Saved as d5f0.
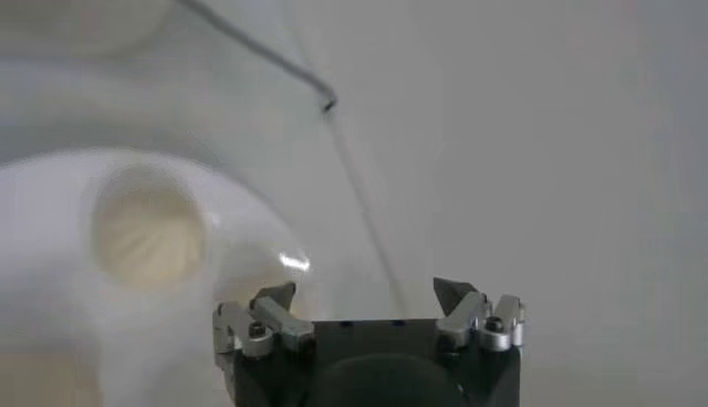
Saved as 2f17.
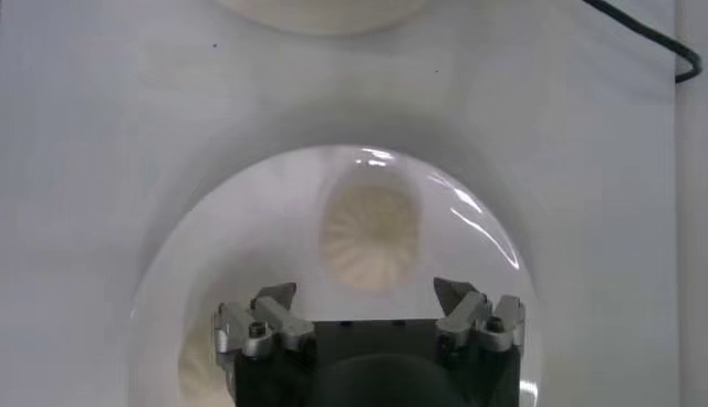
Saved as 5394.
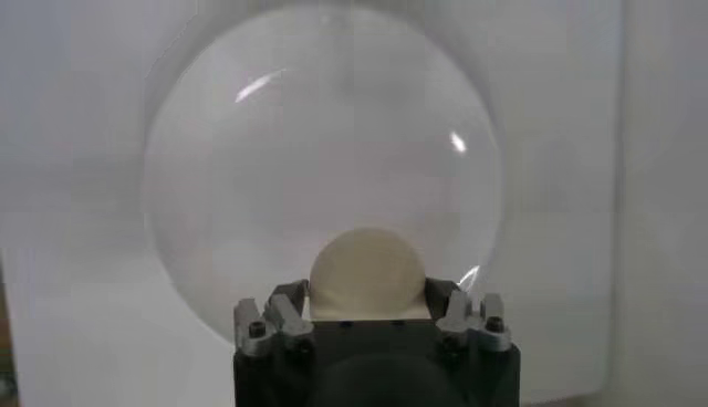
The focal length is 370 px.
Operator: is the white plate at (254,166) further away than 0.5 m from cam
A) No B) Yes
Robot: A)
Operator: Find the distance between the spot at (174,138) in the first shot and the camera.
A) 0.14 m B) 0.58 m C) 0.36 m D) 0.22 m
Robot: C)
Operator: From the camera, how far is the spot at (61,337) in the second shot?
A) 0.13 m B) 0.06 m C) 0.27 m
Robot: C)
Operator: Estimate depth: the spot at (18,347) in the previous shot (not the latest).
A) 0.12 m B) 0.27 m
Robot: B)
